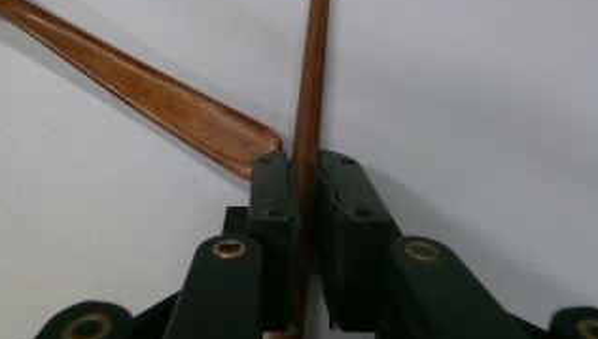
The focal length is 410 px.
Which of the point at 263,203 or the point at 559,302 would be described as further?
the point at 559,302

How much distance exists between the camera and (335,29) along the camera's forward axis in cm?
13.2

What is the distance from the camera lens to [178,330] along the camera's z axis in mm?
51

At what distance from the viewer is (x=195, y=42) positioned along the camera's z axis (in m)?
0.128

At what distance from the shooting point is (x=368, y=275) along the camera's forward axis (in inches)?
2.92

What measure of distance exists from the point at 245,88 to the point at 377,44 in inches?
1.72

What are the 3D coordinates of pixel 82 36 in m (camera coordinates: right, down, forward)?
(-0.068, -0.041, 0.121)

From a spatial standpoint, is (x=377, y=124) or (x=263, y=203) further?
(x=377, y=124)

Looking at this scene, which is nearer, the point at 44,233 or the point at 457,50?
the point at 44,233

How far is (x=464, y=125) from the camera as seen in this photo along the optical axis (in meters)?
0.123

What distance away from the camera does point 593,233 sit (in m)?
0.116

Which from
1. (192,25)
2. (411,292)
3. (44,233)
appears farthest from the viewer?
(192,25)

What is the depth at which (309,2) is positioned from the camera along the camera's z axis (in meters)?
0.134

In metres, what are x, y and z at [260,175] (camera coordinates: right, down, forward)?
(-0.008, 0.001, 0.086)

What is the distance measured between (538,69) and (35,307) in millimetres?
158

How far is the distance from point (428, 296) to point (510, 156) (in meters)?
0.077

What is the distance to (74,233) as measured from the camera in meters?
0.109

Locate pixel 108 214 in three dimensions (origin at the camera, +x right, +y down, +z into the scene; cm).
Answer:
(-5.3, 1.3, 11.1)

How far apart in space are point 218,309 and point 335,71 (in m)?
0.090

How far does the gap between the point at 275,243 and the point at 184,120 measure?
0.198 ft

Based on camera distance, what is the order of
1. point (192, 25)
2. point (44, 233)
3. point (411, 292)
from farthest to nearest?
point (192, 25)
point (44, 233)
point (411, 292)

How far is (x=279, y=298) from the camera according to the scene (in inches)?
2.89

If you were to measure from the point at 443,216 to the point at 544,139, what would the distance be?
0.123 feet
